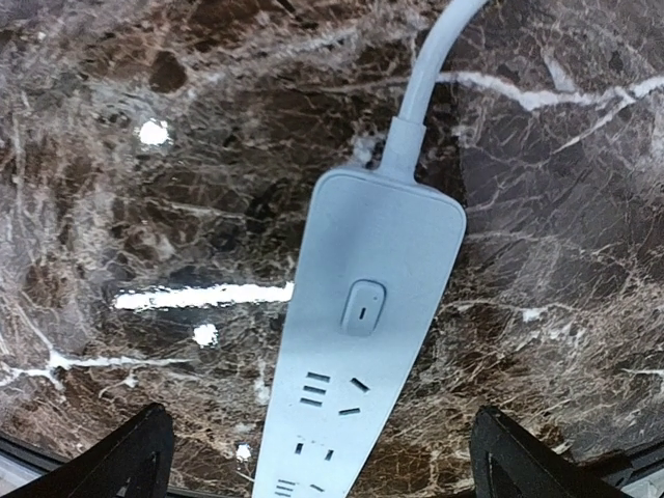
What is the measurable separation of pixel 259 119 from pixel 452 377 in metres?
0.131

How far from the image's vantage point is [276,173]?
0.398 feet

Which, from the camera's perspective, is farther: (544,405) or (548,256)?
(544,405)

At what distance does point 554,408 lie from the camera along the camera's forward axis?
0.479 feet

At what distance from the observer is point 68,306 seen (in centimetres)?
15.4

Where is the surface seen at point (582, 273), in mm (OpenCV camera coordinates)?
(108, 10, 121)

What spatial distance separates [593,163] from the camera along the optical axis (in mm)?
106

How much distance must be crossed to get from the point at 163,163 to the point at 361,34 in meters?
0.085

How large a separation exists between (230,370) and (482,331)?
11.2cm

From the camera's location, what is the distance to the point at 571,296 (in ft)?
0.410

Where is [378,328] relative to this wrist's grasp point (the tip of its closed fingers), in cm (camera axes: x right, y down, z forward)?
(1.7, -2.8, 1.2)

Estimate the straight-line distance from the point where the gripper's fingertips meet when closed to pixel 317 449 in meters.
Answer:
0.045

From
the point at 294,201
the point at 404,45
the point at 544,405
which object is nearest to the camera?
the point at 404,45

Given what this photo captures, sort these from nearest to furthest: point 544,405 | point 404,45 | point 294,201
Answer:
point 404,45, point 294,201, point 544,405

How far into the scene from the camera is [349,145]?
0.116m

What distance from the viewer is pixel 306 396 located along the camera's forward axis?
119mm

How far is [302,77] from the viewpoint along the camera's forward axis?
0.358 ft

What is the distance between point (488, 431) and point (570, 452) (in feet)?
0.490

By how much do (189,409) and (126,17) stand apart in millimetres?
186

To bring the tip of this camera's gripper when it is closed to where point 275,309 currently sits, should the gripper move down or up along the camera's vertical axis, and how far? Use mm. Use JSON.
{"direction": "up", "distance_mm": 28}

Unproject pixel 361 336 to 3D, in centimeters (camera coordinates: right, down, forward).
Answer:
(1.2, 2.7, 10.7)

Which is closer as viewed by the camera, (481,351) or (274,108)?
(274,108)

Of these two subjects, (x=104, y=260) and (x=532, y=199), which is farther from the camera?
(x=104, y=260)

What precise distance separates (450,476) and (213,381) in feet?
0.472

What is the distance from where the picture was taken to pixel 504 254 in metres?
0.123

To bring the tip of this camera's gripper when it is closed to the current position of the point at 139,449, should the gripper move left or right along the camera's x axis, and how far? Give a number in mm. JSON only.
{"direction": "left", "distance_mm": 47}

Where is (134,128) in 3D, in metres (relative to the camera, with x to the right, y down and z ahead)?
(-0.073, -0.047, 0.120)
